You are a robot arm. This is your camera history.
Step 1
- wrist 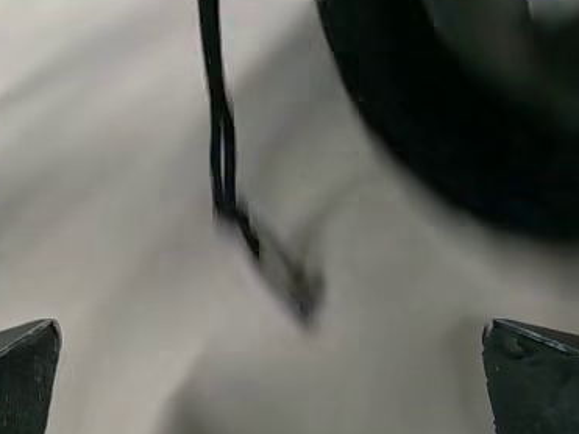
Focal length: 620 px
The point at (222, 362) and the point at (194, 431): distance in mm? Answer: ~15 mm
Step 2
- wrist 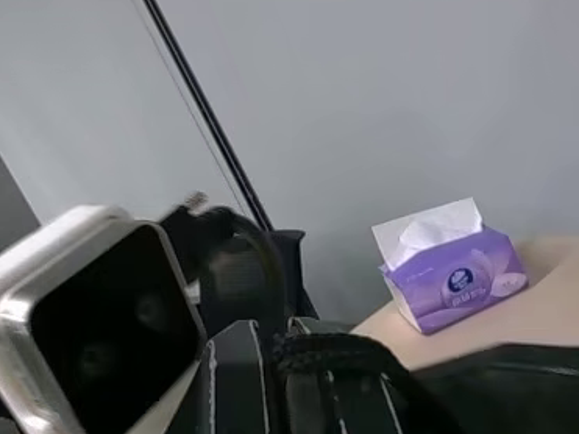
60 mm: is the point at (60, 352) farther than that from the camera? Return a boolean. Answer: True
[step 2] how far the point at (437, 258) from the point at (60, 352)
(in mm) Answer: ~561 mm
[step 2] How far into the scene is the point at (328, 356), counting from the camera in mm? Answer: ~80 mm
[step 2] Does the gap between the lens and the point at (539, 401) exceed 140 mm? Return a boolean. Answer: False
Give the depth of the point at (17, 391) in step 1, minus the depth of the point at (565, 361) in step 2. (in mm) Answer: -29 mm
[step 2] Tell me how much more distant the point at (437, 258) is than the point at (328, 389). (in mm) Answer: ~574 mm
